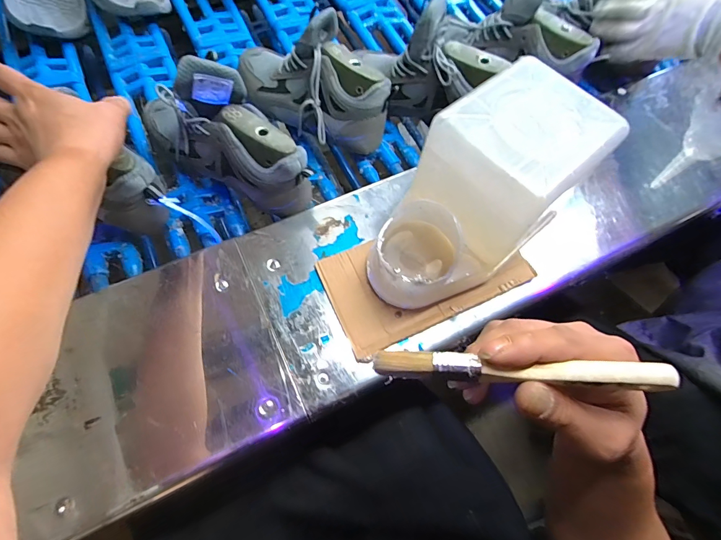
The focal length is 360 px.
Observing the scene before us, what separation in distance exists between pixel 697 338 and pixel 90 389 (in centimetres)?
91.1

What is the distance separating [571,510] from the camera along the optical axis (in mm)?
326

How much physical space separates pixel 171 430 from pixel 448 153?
1.601ft

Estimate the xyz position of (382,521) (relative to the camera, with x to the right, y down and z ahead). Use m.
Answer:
(0.027, 0.307, 0.444)

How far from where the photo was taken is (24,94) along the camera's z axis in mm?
333

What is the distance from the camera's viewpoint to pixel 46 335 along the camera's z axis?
0.25 meters

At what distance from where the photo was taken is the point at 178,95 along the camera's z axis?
1.322 feet

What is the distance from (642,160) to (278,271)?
0.54 meters

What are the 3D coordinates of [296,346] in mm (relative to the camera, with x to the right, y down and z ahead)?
(-71, 85, 402)

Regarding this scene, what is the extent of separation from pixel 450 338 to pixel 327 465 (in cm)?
25.0

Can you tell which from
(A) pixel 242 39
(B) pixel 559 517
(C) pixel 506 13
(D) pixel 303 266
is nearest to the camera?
(B) pixel 559 517

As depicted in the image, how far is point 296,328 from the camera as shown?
1.347ft

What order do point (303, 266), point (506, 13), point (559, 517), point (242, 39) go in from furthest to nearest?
point (242, 39)
point (506, 13)
point (303, 266)
point (559, 517)

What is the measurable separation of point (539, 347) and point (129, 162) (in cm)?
43.6

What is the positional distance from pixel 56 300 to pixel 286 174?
0.804 feet

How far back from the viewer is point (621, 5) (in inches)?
20.08

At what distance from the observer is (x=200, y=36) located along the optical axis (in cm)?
62.3

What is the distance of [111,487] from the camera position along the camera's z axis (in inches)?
13.59

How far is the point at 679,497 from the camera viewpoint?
538mm

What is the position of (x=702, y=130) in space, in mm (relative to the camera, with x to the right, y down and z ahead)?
(638, -260, 678)

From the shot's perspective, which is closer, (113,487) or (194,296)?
(113,487)

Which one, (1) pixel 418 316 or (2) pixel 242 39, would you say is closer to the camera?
(1) pixel 418 316

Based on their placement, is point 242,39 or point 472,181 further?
point 242,39
